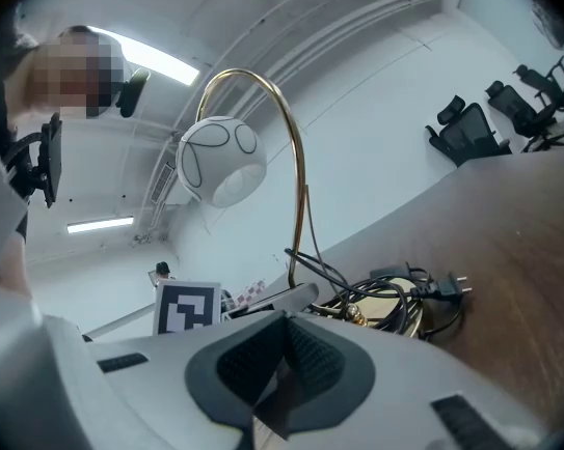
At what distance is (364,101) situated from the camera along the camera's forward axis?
1.487m

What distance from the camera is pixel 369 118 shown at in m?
1.501

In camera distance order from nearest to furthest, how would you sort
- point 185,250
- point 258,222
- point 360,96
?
point 360,96
point 258,222
point 185,250

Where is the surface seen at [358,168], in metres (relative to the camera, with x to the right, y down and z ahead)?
(0.882, -0.663, 1.649)

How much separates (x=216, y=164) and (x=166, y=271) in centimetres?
210.2

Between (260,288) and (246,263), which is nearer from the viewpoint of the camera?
(260,288)

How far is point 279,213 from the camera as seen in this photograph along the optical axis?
216.9cm

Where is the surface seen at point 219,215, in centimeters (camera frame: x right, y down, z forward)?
(-110.6, -18.2, 267.5)

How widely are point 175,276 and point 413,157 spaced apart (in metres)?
4.843

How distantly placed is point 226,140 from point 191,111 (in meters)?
2.775

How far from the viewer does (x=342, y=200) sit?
1783mm

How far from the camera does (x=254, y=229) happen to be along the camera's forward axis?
2382 millimetres

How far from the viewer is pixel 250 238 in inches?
96.12

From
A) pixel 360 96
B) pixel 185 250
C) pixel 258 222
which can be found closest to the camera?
pixel 360 96

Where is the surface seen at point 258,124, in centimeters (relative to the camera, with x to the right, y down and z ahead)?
(-36.5, -152.4, 215.5)

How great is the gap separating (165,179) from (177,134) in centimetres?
82.2

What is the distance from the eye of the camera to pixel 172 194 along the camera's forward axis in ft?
7.612

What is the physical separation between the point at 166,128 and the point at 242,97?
123.8 cm

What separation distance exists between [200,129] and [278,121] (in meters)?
2.290

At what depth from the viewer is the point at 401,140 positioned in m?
1.380

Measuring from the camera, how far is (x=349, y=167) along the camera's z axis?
1.695 m

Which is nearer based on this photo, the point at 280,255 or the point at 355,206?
the point at 355,206

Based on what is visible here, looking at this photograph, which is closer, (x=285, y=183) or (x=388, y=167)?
(x=388, y=167)
